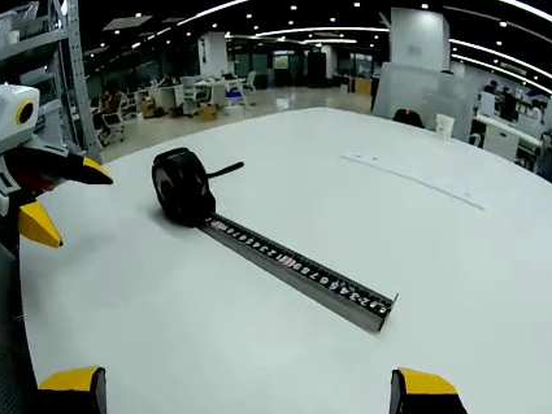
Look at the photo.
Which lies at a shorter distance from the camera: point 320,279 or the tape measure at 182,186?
Point 320,279
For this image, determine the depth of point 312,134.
~70.1cm
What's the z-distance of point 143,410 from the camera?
~12.5cm
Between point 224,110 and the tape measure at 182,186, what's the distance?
~465.8cm
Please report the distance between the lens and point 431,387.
~7.8cm
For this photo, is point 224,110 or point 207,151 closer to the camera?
Point 207,151
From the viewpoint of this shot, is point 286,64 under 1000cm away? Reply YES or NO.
YES
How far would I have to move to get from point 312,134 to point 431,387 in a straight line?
~67.5cm
